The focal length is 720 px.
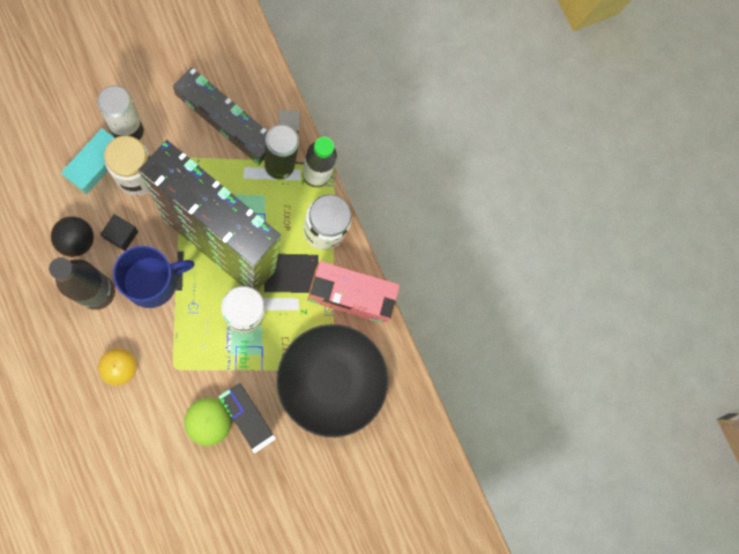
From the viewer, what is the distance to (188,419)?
1108mm

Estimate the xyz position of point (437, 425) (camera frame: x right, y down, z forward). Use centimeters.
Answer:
(11.4, 25.2, 122.8)

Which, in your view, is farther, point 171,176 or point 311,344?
point 311,344

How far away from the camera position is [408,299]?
1904mm

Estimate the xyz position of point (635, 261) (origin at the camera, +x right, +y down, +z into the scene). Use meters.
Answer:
(0.735, -0.043, 2.025)

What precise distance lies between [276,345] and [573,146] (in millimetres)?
1218

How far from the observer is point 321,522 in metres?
1.172

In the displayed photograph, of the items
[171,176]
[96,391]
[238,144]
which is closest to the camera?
[171,176]

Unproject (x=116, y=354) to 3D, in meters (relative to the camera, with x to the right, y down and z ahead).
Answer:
(-0.398, 0.122, 1.113)

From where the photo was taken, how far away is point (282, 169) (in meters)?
1.189

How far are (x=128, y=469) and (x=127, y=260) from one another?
335mm

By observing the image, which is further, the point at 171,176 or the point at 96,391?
the point at 96,391

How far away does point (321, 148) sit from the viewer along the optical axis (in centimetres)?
112.2

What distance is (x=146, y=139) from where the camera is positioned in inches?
48.29

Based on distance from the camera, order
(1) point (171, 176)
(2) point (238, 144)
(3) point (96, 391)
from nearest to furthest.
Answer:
(1) point (171, 176)
(3) point (96, 391)
(2) point (238, 144)

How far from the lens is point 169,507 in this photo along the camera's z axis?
1.137 metres

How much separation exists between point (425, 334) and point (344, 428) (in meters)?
0.756

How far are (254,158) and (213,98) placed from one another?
12.3 centimetres

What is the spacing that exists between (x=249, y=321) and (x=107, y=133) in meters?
0.408

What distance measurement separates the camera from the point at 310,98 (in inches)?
76.78

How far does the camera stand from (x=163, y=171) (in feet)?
3.066

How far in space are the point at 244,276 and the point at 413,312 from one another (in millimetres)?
876
